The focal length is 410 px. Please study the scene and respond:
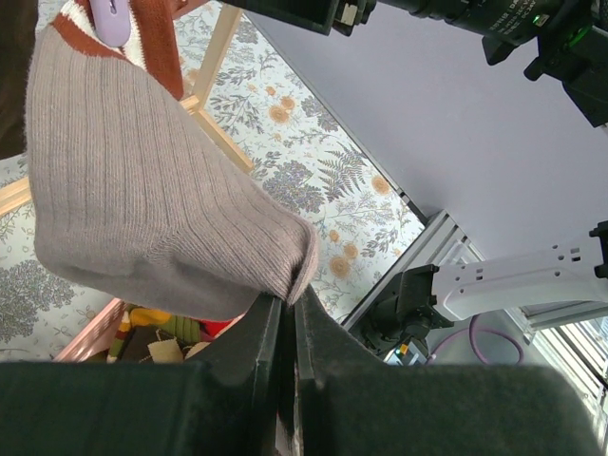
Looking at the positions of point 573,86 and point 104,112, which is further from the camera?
point 573,86

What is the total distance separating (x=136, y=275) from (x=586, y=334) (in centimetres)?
108.6

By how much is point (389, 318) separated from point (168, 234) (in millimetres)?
534

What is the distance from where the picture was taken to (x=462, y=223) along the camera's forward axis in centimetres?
86.6

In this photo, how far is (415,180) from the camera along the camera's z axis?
87.6 cm

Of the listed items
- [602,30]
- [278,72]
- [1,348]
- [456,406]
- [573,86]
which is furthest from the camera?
[278,72]

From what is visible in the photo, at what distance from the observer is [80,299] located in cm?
48.0

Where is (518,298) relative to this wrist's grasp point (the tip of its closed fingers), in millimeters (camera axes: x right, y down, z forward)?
(253, 61, 324)

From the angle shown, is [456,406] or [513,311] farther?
[513,311]

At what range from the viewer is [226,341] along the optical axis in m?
0.087

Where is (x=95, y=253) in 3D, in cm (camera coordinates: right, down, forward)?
(-6.9, 0.8, 13.2)

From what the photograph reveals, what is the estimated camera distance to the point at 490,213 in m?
0.812

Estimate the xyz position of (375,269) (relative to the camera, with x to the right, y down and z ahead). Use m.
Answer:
(0.125, 0.073, 0.719)

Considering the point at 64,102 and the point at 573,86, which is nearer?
the point at 64,102

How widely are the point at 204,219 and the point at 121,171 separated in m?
0.033

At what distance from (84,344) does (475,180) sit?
2.330ft

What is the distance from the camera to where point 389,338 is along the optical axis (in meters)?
0.633

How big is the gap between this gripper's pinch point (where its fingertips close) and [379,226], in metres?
0.635

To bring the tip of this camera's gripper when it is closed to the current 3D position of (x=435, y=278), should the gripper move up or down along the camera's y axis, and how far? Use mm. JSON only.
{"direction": "down", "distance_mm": 48}

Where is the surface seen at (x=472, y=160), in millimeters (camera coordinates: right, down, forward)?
(319, -129, 780)

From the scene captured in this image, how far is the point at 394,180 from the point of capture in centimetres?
86.0

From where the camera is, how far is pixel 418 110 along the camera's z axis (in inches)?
31.17

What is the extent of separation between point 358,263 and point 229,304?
583 mm

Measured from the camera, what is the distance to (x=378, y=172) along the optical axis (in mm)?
828

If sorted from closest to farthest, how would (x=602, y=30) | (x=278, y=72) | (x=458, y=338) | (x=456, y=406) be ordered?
1. (x=456, y=406)
2. (x=602, y=30)
3. (x=458, y=338)
4. (x=278, y=72)

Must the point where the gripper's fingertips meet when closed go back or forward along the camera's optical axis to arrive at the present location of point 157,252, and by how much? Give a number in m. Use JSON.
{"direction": "back", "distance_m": 0.020}

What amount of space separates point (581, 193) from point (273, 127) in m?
0.541
